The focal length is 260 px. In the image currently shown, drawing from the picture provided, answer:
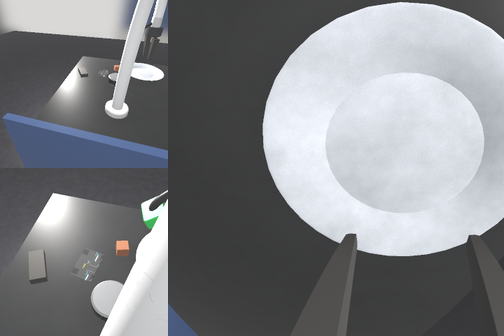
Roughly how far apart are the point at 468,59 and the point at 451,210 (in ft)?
0.449

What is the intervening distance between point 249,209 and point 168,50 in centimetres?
18.5

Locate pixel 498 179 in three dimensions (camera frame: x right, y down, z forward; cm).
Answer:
(13.7, 1.0, 18.4)

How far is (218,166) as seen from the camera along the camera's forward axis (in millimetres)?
249

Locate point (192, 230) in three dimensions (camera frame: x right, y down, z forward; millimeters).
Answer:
(-215, 89, 330)

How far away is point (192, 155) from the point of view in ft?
0.818

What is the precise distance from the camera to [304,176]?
8.62 inches

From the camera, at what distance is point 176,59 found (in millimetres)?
192

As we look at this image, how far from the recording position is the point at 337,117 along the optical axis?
19.1 centimetres

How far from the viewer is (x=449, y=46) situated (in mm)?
139

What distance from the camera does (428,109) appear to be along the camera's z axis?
173mm

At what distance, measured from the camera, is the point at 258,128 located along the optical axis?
215 mm

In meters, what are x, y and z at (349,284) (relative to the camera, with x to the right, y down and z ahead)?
(0.004, 0.051, 0.105)

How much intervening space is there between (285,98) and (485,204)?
0.191m

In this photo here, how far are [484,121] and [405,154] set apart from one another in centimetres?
6.8

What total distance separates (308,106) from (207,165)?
14.2 centimetres

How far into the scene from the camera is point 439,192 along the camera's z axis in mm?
211

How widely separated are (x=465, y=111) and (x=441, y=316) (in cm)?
35.9
